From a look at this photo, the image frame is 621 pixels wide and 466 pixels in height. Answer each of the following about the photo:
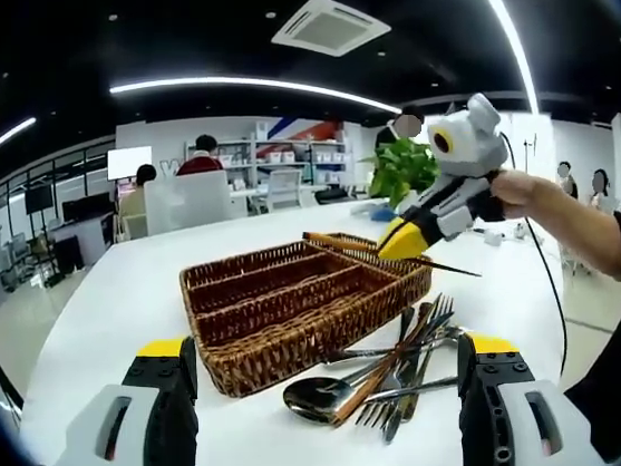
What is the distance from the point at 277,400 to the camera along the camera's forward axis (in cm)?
17.1

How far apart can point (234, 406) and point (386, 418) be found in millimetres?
131

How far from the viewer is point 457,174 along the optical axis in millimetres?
213

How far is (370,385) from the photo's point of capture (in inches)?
6.83

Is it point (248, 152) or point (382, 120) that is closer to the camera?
point (248, 152)

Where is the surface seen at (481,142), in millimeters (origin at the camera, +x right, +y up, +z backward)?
(159, 87, -168)

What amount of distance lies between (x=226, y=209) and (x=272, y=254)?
0.796m

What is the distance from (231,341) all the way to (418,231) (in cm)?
23.5

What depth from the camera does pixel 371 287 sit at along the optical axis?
33.5cm

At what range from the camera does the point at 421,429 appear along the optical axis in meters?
0.122

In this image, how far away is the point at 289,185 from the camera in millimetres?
2576

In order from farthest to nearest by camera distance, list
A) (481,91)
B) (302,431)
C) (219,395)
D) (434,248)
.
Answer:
(481,91) > (434,248) > (219,395) > (302,431)

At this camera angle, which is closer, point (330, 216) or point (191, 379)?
point (191, 379)

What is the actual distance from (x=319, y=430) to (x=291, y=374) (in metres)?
0.069

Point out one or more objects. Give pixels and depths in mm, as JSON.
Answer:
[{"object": "counter", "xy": [119, 300], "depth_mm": 334}]

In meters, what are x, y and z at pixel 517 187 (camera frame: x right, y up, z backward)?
(0.224, 0.051, -0.179)

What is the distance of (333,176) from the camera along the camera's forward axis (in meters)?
4.423

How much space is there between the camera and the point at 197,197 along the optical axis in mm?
1064
